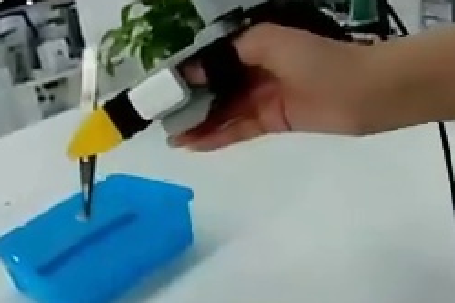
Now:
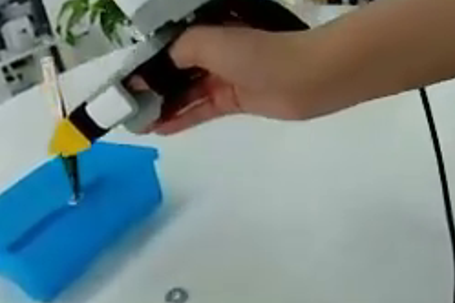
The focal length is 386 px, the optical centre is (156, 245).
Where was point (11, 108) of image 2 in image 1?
[42, 129]
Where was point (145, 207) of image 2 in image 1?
[175, 246]
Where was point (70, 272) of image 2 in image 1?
[97, 302]
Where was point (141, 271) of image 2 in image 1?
out of view
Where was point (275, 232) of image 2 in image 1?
[299, 281]
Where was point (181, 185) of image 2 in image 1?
[213, 227]
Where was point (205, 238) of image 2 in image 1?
[232, 281]
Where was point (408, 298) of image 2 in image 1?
out of view
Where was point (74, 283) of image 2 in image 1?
out of view
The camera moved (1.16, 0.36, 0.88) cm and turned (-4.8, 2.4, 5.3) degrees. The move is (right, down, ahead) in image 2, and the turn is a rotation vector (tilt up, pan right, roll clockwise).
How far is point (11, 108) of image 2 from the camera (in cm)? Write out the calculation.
Same point in image 1: (42, 129)
Lens distortion: too large to triangulate
Estimated depth ~ 91.0 cm
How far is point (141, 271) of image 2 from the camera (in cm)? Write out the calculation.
Same point in image 1: out of view, so can't triangulate
Estimated depth ~ 30.3 cm
